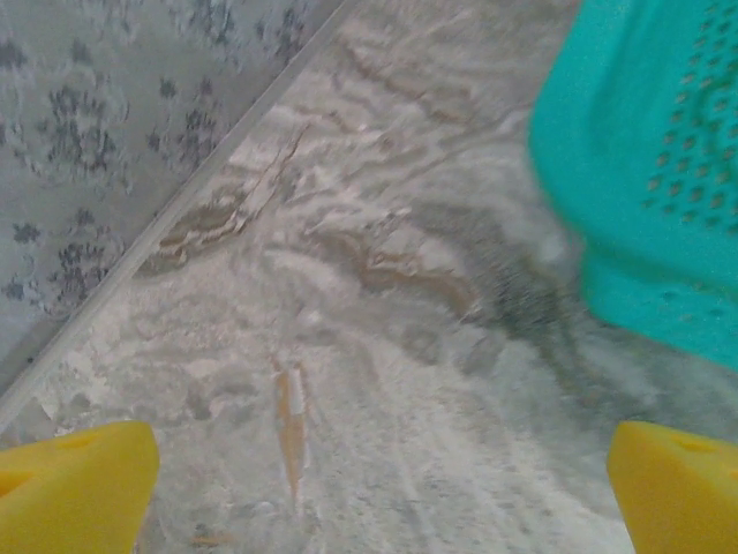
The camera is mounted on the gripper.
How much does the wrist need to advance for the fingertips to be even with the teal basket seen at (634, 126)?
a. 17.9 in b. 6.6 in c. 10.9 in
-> b. 6.6 in
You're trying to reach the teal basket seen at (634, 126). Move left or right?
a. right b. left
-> a. right
